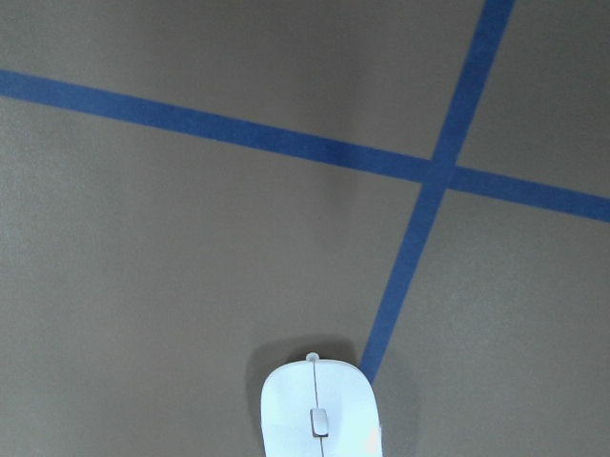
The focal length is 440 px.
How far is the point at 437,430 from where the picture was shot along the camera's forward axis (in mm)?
237

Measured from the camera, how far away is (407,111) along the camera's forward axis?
167 millimetres

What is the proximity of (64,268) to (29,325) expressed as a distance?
40mm

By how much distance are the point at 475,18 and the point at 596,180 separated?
3.25 inches

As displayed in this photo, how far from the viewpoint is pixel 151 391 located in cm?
22.8

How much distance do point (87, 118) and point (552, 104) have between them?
0.176m

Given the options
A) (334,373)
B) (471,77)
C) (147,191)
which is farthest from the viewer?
(334,373)

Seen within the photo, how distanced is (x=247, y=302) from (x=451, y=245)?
0.310 feet

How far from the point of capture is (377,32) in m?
0.155

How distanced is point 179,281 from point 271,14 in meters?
0.117

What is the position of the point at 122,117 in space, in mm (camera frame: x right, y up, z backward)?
(-70, 43, -169)

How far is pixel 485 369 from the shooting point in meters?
0.219

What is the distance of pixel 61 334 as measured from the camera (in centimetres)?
21.3

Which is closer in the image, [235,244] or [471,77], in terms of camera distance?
[471,77]

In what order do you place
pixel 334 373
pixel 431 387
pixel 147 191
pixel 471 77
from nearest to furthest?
1. pixel 471 77
2. pixel 147 191
3. pixel 334 373
4. pixel 431 387

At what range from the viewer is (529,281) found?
0.647 feet

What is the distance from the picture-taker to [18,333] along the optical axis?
0.701ft

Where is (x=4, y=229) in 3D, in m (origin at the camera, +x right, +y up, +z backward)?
(-0.130, 0.000, -0.190)

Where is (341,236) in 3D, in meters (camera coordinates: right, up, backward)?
(0.016, -0.003, -0.189)

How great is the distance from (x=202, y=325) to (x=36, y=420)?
0.378 feet

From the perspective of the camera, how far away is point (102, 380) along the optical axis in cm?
22.5

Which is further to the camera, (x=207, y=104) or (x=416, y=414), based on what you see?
(x=416, y=414)

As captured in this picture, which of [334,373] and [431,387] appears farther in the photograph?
[431,387]
